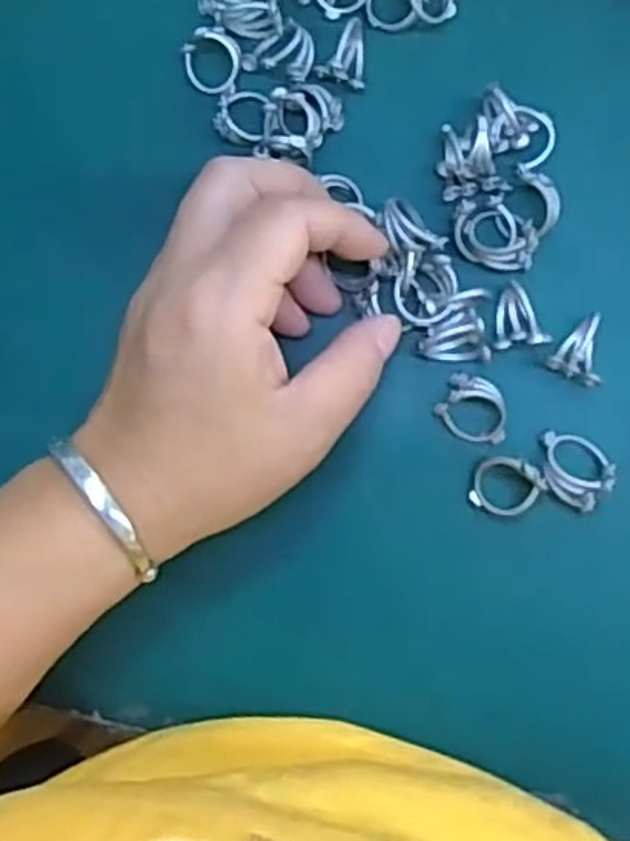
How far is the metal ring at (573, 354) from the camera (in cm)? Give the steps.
Edge pixels: (591, 314), (591, 386)
True span ≈ 2.4 cm
Span in the image = 386 − 314 = 72 px
Focal length ≈ 900 px
Distance = focal length × true span / span in the image = 900 × 2.4 / 72 = 30.0 cm
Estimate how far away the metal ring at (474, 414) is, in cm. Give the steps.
Edge pixels: (433, 410), (506, 410)
True span ≈ 2.4 cm
Span in the image = 506 − 433 = 73 px
Distance = focal length × true span / span in the image = 900 × 2.4 / 73 = 29.6 cm
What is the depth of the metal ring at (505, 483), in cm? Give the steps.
Edge pixels: (467, 489), (545, 489)
True span ≈ 2.5 cm
Span in the image = 545 − 467 = 78 px
Distance = focal length × true span / span in the image = 900 × 2.5 / 78 = 28.8 cm
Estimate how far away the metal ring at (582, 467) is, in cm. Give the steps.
Edge pixels: (577, 436), (577, 512)
True span ≈ 2.5 cm
Span in the image = 512 − 436 = 76 px
Distance = focal length × true span / span in the image = 900 × 2.5 / 76 = 29.6 cm
